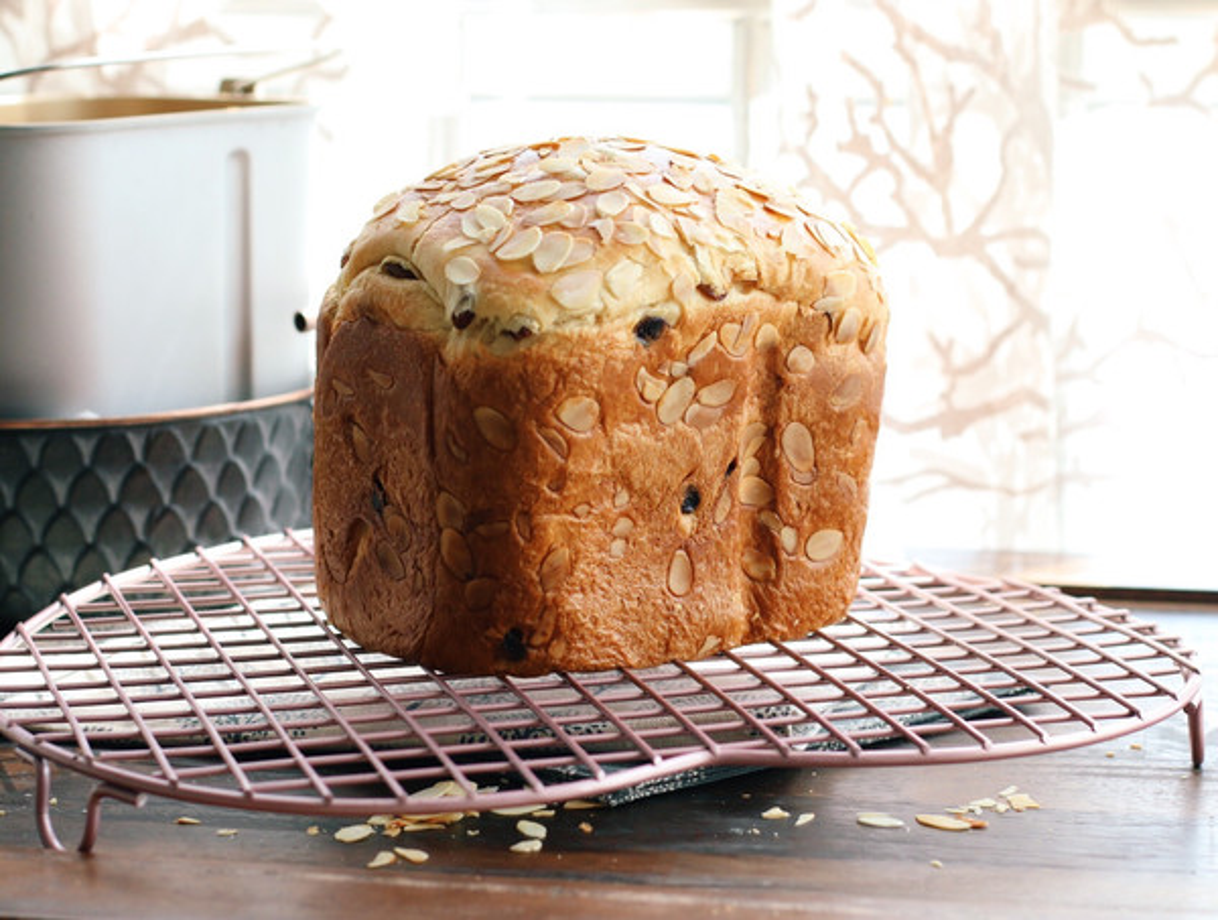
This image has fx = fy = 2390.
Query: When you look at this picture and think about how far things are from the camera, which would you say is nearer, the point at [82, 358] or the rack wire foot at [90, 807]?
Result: the rack wire foot at [90, 807]
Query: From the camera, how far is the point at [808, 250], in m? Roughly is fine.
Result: about 0.67m
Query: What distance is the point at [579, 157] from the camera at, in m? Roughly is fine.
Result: about 0.68m
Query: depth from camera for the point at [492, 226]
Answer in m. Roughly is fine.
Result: about 0.64m
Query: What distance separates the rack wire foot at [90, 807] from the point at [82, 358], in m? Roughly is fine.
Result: about 0.25m
